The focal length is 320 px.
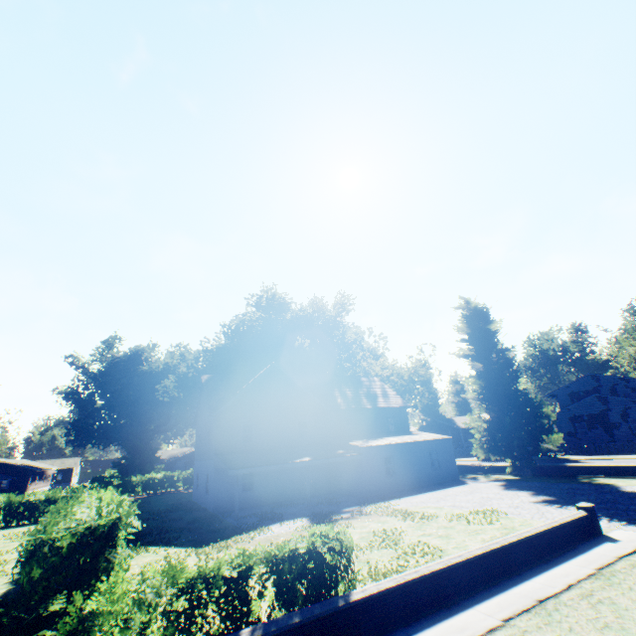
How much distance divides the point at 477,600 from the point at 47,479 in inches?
3392

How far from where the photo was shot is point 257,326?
52.0m

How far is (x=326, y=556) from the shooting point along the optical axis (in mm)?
7438

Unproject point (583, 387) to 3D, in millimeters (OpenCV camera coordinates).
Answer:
(39942, 10377, 47781)

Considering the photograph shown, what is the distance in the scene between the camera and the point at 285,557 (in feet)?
22.6

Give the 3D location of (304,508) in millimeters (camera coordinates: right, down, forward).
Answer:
(-902, 12801, 21391)

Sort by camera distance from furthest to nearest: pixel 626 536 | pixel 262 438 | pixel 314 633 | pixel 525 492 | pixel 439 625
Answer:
pixel 262 438 > pixel 525 492 > pixel 626 536 > pixel 439 625 > pixel 314 633

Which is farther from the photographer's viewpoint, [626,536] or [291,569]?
[626,536]

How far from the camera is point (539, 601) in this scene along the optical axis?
7.16m

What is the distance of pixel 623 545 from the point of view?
9828 millimetres

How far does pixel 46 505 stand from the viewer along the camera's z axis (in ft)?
89.6

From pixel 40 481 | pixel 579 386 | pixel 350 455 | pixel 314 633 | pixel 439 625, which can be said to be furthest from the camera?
pixel 40 481

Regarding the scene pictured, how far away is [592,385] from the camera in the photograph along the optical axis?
4716 centimetres

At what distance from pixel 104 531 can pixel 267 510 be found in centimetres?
1776

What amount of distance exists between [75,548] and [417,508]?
668 inches

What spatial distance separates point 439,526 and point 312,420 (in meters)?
16.1

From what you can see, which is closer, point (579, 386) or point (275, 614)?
point (275, 614)

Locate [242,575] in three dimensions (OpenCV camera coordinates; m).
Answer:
(-1.54, 5.29, 6.52)

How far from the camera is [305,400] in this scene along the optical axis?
2955 centimetres

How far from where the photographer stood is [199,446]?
31234 millimetres

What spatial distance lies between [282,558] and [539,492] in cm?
1944

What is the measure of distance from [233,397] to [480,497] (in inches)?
736

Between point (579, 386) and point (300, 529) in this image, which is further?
point (579, 386)
